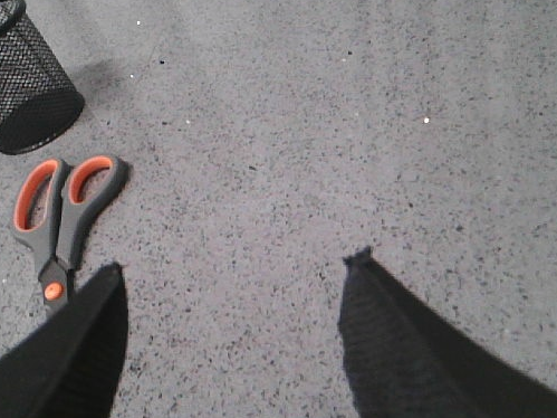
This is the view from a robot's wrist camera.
Operator: How far should I advance the hand so its fingertips are level with the scissors near column 54, row 240, in cm? Just the number.
Robot: 20.5
Operator: Is the gripper more to the left than the scissors near column 54, row 240 is? Reply YES or NO.
Robot: NO
